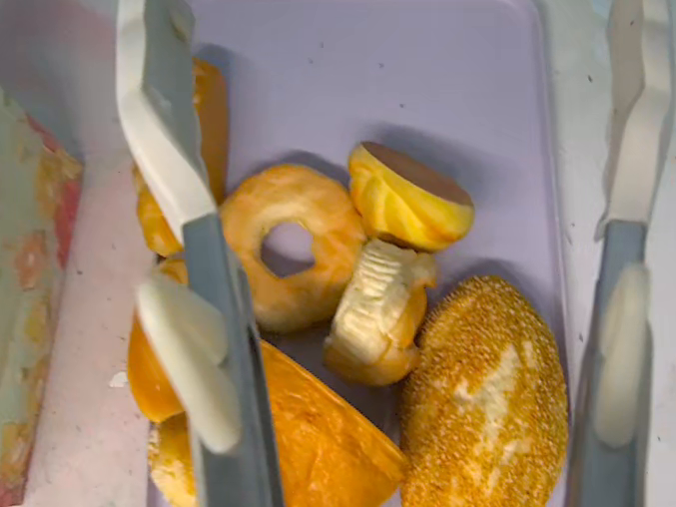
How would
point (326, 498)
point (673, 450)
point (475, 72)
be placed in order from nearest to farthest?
point (326, 498) → point (673, 450) → point (475, 72)

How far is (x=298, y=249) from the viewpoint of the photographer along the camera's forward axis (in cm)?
45.6

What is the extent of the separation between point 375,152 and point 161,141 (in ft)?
1.081

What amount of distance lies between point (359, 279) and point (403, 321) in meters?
0.034

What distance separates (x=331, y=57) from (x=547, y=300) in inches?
8.92

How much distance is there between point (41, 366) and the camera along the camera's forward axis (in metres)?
0.444

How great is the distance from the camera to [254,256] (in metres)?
0.440

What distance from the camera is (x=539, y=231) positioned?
0.460 m

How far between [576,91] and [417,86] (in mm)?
118

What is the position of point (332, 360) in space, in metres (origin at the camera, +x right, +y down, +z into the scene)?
(-0.001, 0.059, 0.386)

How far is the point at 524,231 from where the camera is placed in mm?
461

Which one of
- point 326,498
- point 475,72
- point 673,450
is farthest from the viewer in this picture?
point 475,72

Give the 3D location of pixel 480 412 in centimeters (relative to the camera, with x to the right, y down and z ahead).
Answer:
(8.1, 8.4, 36.5)

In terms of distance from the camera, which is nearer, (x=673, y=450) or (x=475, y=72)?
(x=673, y=450)

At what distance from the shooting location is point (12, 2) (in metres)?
0.530

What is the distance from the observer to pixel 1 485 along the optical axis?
0.409 meters

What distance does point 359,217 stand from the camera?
44.4 centimetres

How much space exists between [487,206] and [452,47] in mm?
119

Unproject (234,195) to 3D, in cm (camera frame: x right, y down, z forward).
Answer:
(-6.4, -3.3, 45.4)

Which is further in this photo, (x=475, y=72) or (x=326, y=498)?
(x=475, y=72)

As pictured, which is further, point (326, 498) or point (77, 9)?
point (77, 9)

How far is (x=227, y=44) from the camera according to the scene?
51.2 cm

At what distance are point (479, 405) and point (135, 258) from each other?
25.0cm
